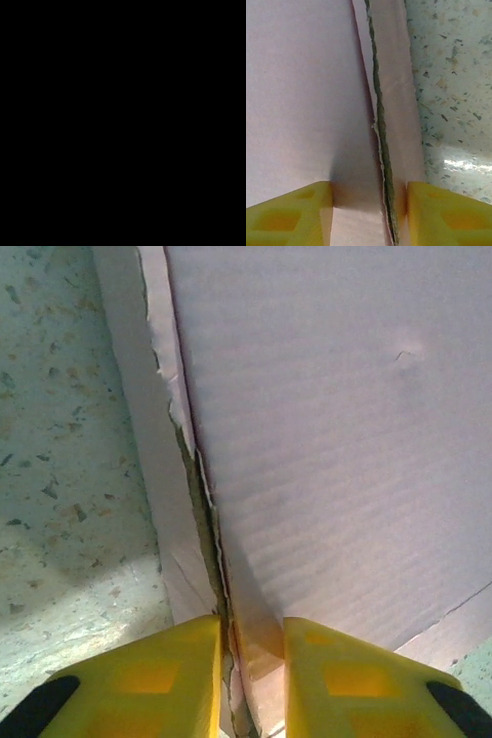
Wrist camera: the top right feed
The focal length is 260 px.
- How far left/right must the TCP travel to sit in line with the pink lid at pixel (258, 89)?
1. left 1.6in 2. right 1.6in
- 1. left 1.6in
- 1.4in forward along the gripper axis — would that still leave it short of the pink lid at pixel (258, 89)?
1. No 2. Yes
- 1. No
